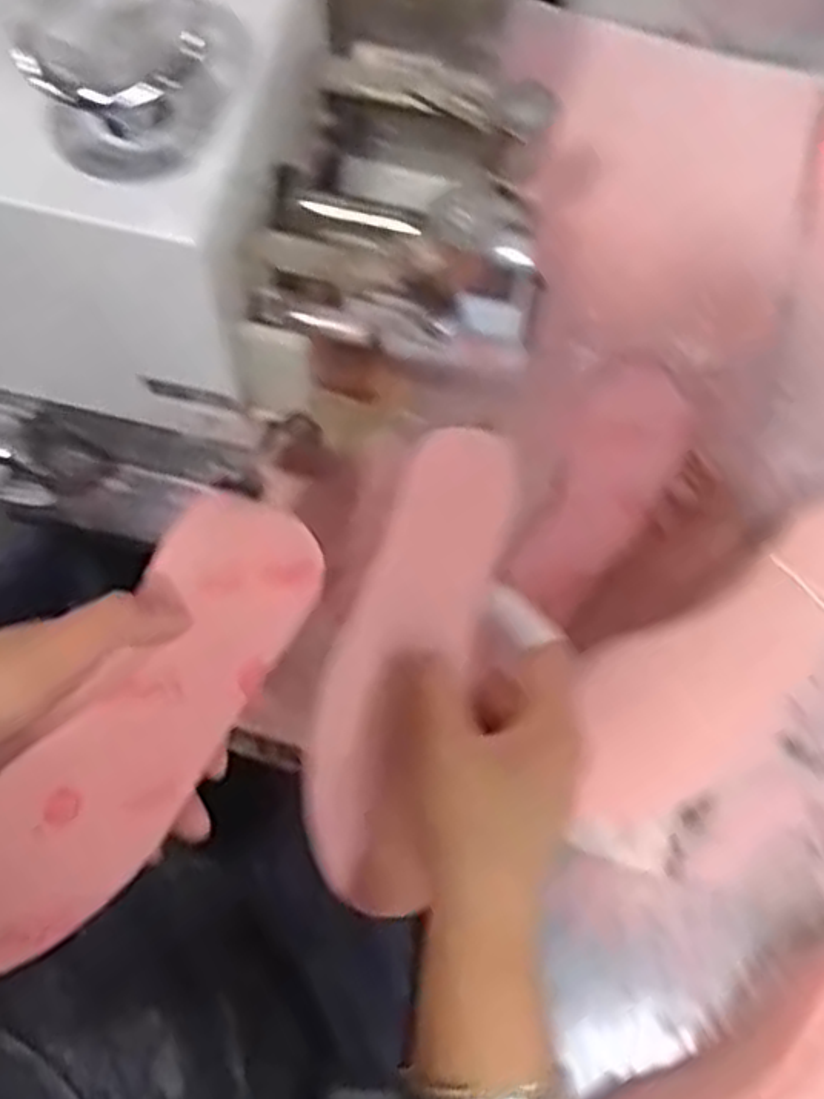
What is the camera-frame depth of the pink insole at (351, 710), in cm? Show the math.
Edges: (460, 427), (348, 904)
Real span parallel to the image plane ≈ 22.6 cm
Span in the image = √((460 − 348)² + (904 − 427)²) = 490 px
Focal length ≈ 1020 px
Depth = focal length × real span ÷ span in the image = 1020 × 22.6 ÷ 490 = 47.0 cm
